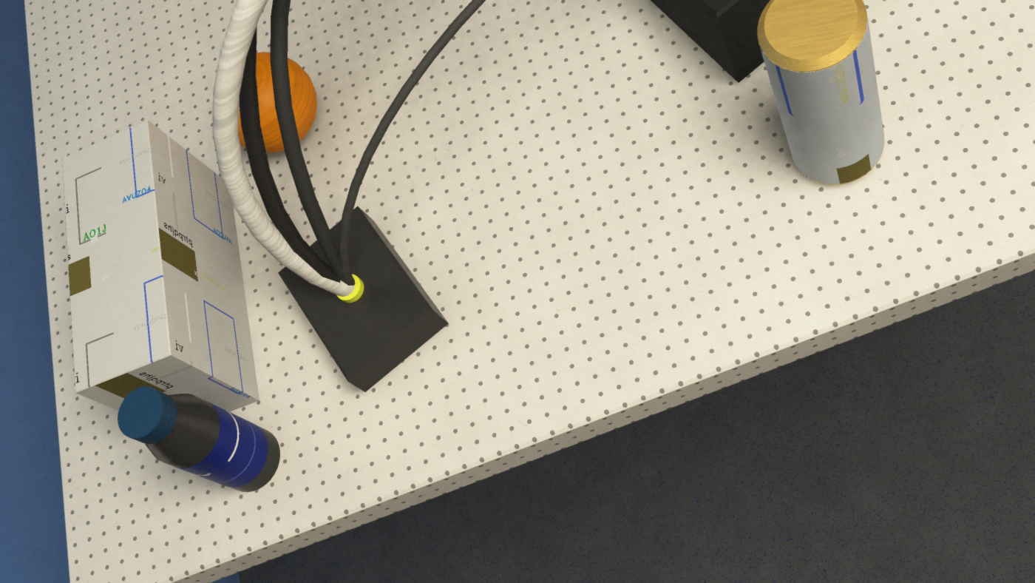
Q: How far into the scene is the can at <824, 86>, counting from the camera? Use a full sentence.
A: The can at <824, 86> is at a depth of 57.1 centimetres.
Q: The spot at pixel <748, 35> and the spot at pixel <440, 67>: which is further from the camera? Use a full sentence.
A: Between the spot at pixel <748, 35> and the spot at pixel <440, 67>, the more distant from the lens is the spot at pixel <440, 67>.
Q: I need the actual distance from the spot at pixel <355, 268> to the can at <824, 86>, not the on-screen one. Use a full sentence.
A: In the real scene, the spot at pixel <355, 268> and the can at <824, 86> are separated by 31.6 centimetres, point to point.
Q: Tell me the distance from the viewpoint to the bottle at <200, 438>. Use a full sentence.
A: From the lens, the bottle at <200, 438> is about 66.3 centimetres away.
